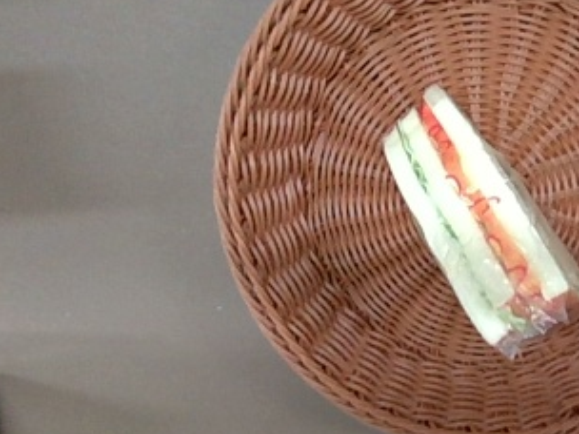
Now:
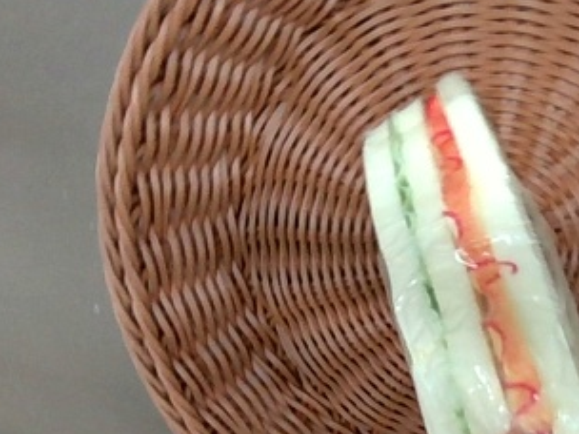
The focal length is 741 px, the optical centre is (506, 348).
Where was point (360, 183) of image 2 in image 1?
[386, 174]
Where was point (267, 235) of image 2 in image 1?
[329, 226]
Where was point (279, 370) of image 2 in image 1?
[356, 320]
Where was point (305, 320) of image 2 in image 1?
[367, 280]
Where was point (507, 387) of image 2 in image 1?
[508, 271]
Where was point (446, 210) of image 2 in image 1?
[447, 174]
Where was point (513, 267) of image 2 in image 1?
[497, 199]
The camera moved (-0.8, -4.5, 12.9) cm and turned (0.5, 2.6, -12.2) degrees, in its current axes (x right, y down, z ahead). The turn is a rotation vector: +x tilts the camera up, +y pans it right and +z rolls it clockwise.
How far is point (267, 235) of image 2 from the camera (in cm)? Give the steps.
Same point in image 1: (329, 226)
Lens distortion: small
Without the rotation = (329, 226) rotated by (-0.5, -2.6, 12.2) degrees = (323, 193)
Disparity in x = 323 − 267 = 56 px
Pixels from centre = 323 − 506 = -183 px
Depth = (focal length × move right − pixels from centre × move ahead) ÷ disparity = (741 × (-0.8) − (-183) × 12.9) ÷ 56 = (-592.8 − (-2360.7)) ÷ 56 = 1767.9 ÷ 56 = 31.6 cm
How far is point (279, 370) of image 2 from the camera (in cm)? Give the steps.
Same point in image 1: (356, 320)
Lens distortion: small
Without the rotation = (356, 320) rotated by (-0.5, -2.6, 12.2) degrees = (330, 291)
Disparity in y = 291 − 370 = -79 px
Pixels from centre = 291 − 348 = -57 px
Depth = (focal length × move down − pixels from centre × move ahead) ÷ disparity = (741 × (-4.5) − (-57) × 12.9) ÷ (-79) = (-3334.5 − (-735.3)) ÷ (-79) = -2599.2 ÷ (-79) = 32.9 cm
